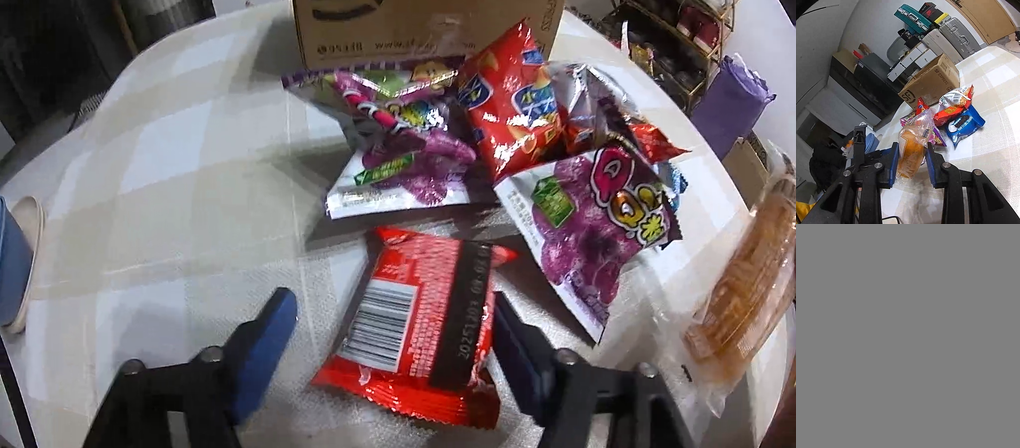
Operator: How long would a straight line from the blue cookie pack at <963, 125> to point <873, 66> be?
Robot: 8.0 ft
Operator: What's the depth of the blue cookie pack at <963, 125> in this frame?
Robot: 0.6 ft
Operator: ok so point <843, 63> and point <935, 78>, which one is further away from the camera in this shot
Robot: point <843, 63>
